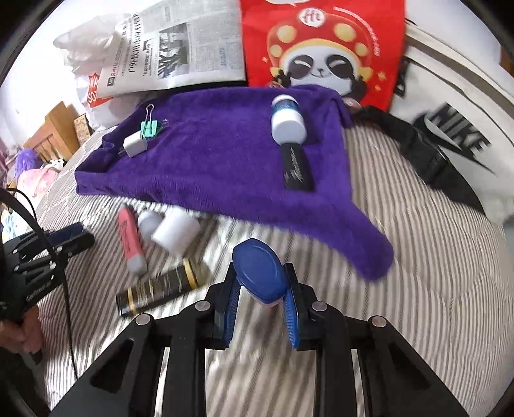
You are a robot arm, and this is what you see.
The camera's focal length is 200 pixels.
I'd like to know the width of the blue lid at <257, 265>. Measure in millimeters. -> It's about 23 mm across.
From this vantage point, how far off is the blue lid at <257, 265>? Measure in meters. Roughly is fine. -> Roughly 0.10 m.
